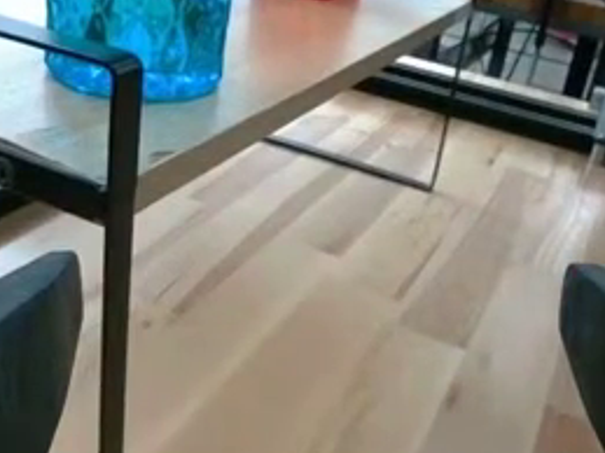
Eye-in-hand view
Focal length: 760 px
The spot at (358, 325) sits 0.413 m from the camera.
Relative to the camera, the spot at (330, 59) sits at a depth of 0.326 m.
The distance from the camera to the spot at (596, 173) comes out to 0.658 m.
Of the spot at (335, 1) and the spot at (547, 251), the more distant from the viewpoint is the spot at (547, 251).
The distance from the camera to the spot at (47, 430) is 0.095 m.
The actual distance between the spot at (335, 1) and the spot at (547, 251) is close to 0.221 m.
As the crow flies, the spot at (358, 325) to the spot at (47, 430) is 0.325 m.
